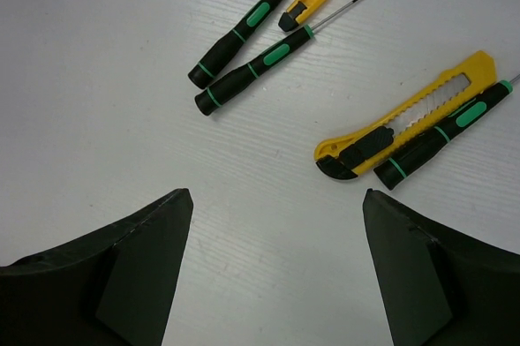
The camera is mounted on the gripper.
What sign is the yellow utility knife at (x=410, y=119)'s horizontal offset from centre if rightward counts as positive, negative or positive?
=> positive
Which side of the image is free of the screwdriver at (x=446, y=135), right or left?
=> left
Would the left arm have the shorter reach to the yellow utility knife at (x=410, y=119), if arms stood at the photo's left and right edges?
=> no
